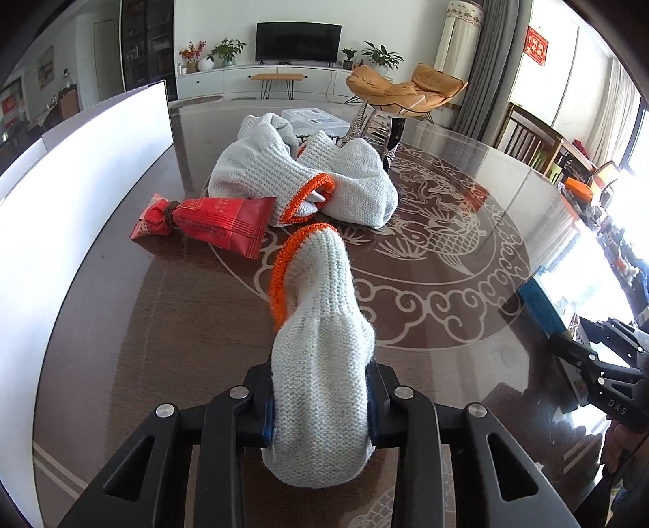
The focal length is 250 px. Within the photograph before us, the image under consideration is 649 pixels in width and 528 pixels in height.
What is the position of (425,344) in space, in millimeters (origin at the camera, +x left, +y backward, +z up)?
(-64, -135, -37)

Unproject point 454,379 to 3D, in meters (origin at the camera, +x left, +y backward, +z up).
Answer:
(-0.080, -0.123, -0.057)

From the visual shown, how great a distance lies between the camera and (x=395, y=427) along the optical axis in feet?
0.215

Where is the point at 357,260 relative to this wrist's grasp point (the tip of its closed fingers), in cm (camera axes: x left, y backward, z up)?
(-2.7, -3.7, 4.9)

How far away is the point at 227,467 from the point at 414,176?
29.9 centimetres

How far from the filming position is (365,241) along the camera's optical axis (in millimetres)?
179

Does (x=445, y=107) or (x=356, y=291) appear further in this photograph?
(x=445, y=107)

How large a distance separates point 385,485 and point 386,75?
2.970 metres

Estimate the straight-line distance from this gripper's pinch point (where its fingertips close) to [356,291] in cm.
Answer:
4.3

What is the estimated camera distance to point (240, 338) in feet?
0.415

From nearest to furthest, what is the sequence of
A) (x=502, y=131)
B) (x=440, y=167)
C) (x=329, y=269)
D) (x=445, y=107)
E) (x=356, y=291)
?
(x=329, y=269), (x=356, y=291), (x=440, y=167), (x=502, y=131), (x=445, y=107)

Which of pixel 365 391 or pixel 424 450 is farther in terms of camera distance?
pixel 365 391

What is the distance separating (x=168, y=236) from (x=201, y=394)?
0.399 feet

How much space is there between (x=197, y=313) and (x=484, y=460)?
0.148m

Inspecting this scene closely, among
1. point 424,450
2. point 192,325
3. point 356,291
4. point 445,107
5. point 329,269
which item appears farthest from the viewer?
point 445,107

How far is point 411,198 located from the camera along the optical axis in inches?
8.84

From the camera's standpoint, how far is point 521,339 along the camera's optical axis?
0.142 metres

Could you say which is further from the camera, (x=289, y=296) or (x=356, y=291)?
(x=356, y=291)

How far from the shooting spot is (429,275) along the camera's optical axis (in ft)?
0.548

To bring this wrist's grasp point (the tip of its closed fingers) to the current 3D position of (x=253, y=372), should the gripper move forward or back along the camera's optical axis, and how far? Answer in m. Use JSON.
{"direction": "back", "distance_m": 0.041}

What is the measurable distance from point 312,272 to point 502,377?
5.62 inches

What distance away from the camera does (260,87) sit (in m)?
1.951

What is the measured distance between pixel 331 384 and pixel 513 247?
25.5 cm

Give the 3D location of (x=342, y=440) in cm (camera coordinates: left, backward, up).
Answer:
(-0.8, -6.7, -5.0)

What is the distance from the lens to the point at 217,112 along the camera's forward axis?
0.353m

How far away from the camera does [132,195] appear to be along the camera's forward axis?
194 mm

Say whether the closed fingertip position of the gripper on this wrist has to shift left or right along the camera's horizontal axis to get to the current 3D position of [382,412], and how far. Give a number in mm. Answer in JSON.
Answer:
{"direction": "right", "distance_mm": 21}
